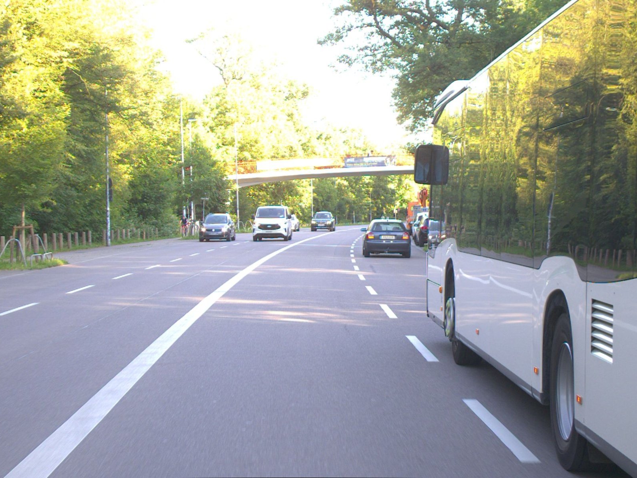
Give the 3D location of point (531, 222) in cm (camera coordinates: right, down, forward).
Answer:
(151, -11, 969)

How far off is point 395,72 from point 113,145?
72.3 feet

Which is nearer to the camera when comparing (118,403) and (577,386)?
(577,386)

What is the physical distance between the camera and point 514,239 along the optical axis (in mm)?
10841

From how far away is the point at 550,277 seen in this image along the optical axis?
892 cm

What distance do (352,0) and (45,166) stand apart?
2612 cm

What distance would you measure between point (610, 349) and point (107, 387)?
6121mm

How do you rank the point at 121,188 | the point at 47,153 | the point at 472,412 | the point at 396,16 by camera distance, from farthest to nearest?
1. the point at 121,188
2. the point at 396,16
3. the point at 47,153
4. the point at 472,412

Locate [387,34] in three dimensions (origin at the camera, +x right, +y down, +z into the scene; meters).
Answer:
(3.07, -8.98, 60.42)

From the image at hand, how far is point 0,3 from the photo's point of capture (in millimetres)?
37409

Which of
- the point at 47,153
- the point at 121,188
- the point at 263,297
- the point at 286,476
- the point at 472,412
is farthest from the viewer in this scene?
the point at 121,188

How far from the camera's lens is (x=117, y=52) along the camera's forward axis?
65.3 m

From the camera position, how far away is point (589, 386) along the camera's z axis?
783 cm

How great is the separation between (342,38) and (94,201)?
1953 centimetres

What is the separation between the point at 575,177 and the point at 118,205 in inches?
2646

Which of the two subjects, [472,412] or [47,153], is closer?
[472,412]

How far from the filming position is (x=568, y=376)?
8261 mm

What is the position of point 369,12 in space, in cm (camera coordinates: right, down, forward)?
(205, -911, 5518)

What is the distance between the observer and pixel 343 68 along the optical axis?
57916 millimetres

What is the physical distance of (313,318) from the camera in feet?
65.9

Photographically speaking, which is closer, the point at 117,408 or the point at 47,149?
the point at 117,408

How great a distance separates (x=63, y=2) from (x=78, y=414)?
181 ft

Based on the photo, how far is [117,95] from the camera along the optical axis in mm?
66153
